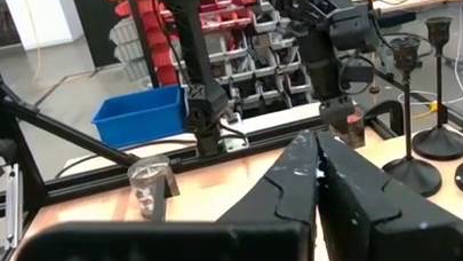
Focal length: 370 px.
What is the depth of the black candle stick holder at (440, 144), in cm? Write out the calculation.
Physical span: about 17.2 cm
Edges: (441, 17), (441, 159)
Span in the image = 159 - 17 = 142 px
Distance = focal length * physical span / span in the image = 370 * 17.2 / 142 = 44.8 cm
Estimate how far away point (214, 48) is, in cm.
247.9
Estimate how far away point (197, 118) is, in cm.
75.9
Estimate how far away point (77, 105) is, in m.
3.52
